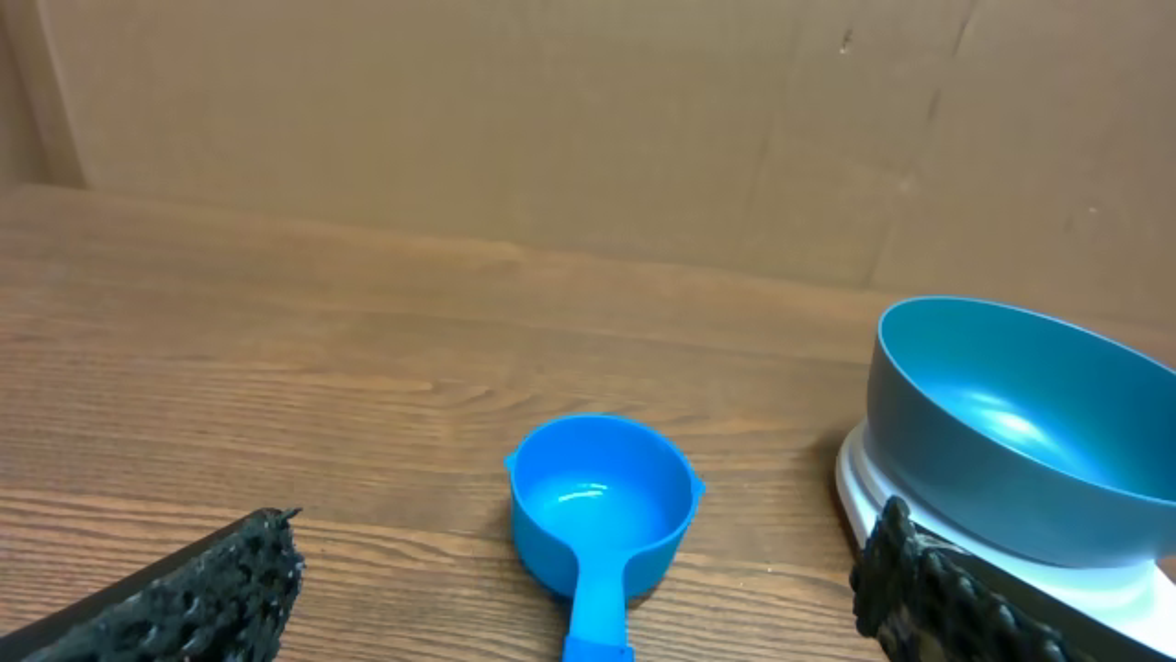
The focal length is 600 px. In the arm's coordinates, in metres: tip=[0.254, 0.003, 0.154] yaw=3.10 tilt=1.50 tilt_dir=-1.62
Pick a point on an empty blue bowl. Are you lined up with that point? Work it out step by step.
Empty blue bowl: pixel (1029, 423)
Going straight down, the gripper lands: below the image
Offset right in the image ~ 0.284 m
Offset up in the image ~ 0.215 m
Image right, in the arm's axes = (cos(yaw), sin(yaw)) = (cos(3.10), sin(3.10)) = (-0.999, 0.042)
Image up, in the arm's axes = (-sin(yaw), cos(yaw)) = (-0.042, -0.999)
Move = offset right * image right + offset up * image up = 0.284 * (-0.999, 0.042) + 0.215 * (-0.042, -0.999) = (-0.293, -0.203) m
Goal = tip + move = (0.254, 0.003) + (-0.293, -0.203) = (-0.039, -0.200) m
Distance to move = sqrt((-0.293)**2 + (-0.203)**2) = 0.356 m
Lined up (within 0.02 m)? 0.356 >= 0.02, so no
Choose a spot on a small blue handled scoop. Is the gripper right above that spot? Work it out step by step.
Small blue handled scoop: pixel (601, 510)
Going straight down, the gripper lands: below the image
Offset right in the image ~ 0.030 m
Offset up in the image ~ 0.160 m
Image right, in the arm's axes = (cos(yaw), sin(yaw)) = (cos(3.10), sin(3.10)) = (-0.999, 0.042)
Image up, in the arm's axes = (-sin(yaw), cos(yaw)) = (-0.042, -0.999)
Move = offset right * image right + offset up * image up = 0.030 * (-0.999, 0.042) + 0.160 * (-0.042, -0.999) = (-0.037, -0.159) m
Goal = tip + move = (0.254, 0.003) + (-0.037, -0.159) = (0.217, -0.156) m
Distance to move = sqrt((-0.037)**2 + (-0.159)**2) = 0.163 m
Lined up (within 0.02 m)? 0.163 >= 0.02, so no
